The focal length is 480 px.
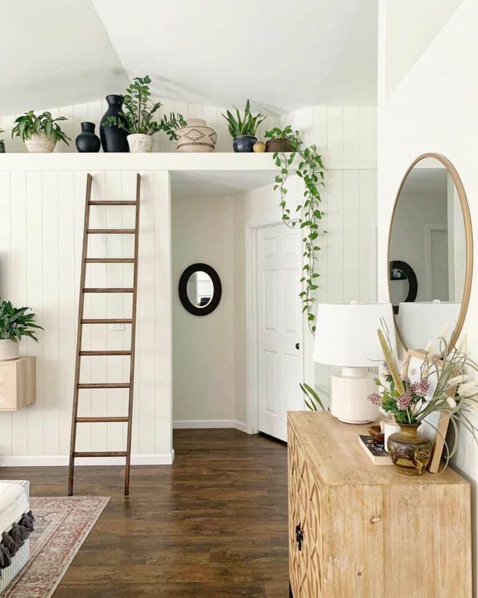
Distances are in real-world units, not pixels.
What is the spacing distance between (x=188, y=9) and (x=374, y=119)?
1.77m

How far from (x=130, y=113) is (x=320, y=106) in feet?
5.04

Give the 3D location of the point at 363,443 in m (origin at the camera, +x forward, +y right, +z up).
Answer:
(1.53, 0.40, -0.46)

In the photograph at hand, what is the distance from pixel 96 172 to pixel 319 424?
291cm

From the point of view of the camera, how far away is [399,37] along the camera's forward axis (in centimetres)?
183

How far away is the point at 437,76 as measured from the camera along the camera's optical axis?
4.91 ft

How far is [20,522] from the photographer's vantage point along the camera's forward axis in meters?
2.26

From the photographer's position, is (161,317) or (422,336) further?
(161,317)

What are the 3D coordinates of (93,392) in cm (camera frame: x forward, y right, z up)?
(384, -118, -75)

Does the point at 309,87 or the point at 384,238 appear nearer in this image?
the point at 384,238

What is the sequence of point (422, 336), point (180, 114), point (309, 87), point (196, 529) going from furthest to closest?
1. point (180, 114)
2. point (309, 87)
3. point (196, 529)
4. point (422, 336)

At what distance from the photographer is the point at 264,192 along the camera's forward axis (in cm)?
440

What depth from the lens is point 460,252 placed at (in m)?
1.38

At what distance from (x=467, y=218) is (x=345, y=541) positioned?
93cm

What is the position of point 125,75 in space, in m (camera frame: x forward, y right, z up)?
(3.83, -0.92, 1.80)

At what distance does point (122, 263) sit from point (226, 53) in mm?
1749

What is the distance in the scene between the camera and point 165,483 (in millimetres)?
3430

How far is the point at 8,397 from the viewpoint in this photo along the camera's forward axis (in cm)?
350

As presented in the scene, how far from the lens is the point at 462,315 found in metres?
1.35

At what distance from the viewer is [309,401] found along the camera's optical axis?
3883mm

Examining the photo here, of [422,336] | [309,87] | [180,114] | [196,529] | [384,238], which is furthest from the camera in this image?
[180,114]

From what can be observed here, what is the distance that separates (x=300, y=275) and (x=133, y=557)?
2.49m

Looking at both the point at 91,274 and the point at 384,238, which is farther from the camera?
the point at 91,274
